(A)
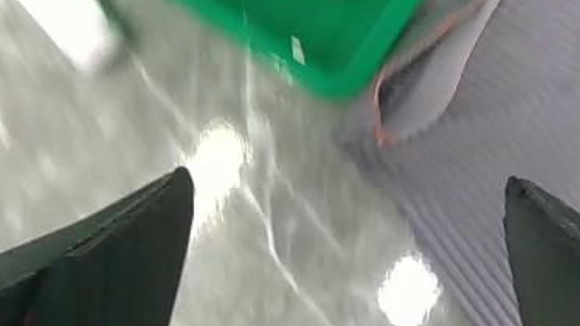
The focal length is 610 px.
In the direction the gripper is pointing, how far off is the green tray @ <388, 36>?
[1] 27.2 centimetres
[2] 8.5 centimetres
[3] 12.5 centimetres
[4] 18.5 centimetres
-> 3
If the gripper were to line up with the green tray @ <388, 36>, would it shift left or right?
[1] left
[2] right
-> 2
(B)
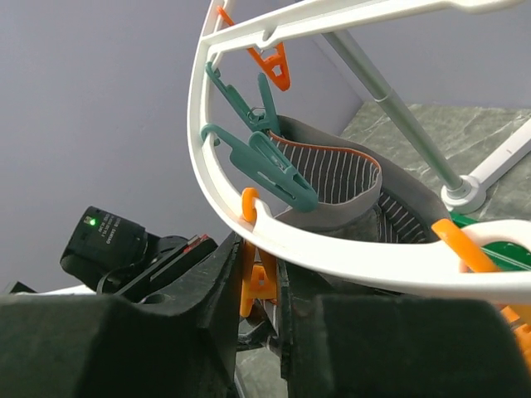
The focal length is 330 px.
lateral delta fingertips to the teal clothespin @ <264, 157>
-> Right: 0.1 centimetres.
